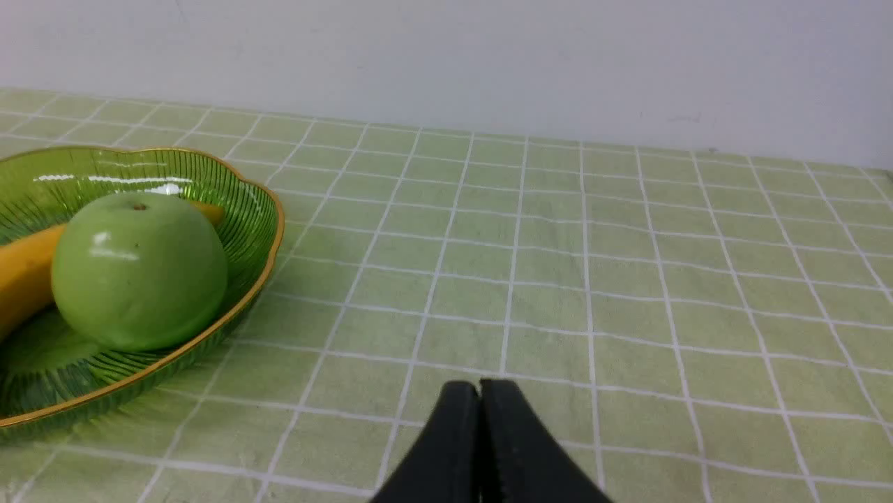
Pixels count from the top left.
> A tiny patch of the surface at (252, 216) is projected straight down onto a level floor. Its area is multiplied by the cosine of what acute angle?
65°
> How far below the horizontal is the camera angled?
34°
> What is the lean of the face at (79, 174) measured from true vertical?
37°
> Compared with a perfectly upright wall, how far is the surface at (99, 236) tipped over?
57°
